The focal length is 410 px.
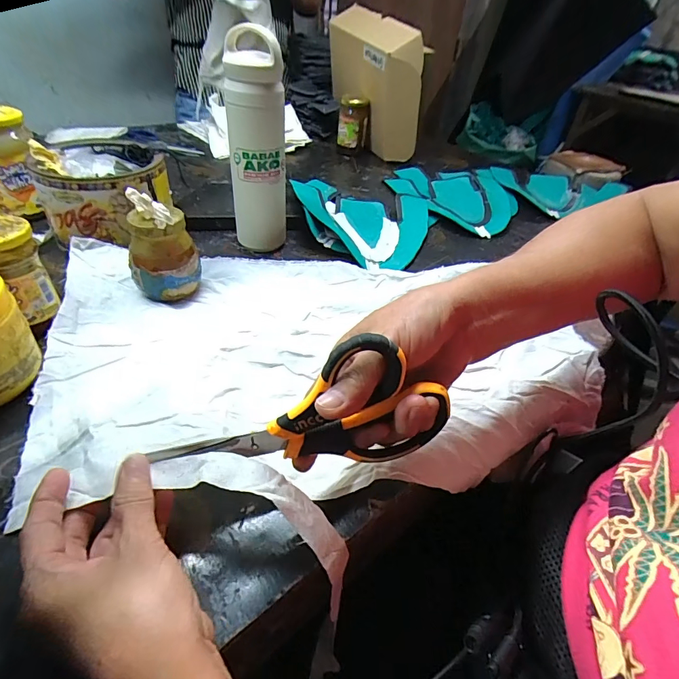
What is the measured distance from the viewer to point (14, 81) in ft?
3.801

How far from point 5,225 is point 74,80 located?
1.167 metres

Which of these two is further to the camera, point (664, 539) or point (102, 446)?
point (102, 446)

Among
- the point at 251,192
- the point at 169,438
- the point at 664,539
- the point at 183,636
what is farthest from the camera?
the point at 251,192

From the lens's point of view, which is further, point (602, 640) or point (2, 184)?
point (2, 184)

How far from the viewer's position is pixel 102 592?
183 millimetres

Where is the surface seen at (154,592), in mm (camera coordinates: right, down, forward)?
(-84, 115, 187)

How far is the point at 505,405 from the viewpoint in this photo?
346mm

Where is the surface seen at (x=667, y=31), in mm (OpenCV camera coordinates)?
(1376, -1294, 1730)

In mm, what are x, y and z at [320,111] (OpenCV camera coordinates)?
(-43, -527, 951)

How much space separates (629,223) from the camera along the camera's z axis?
304 mm

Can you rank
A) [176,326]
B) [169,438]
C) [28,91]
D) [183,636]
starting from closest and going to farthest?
[183,636] → [169,438] → [176,326] → [28,91]

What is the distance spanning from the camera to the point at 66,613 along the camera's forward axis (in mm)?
181

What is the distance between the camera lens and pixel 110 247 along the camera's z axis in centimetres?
48.8

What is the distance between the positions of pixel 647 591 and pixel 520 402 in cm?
17.1

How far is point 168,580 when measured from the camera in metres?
0.195

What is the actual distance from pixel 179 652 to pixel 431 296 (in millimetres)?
218

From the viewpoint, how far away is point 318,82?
1.044 metres

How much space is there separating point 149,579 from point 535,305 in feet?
0.905

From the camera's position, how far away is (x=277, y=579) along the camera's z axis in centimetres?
25.4

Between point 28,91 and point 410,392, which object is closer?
point 410,392

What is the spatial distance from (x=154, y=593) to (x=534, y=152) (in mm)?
2011

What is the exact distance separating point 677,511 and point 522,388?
6.15 inches
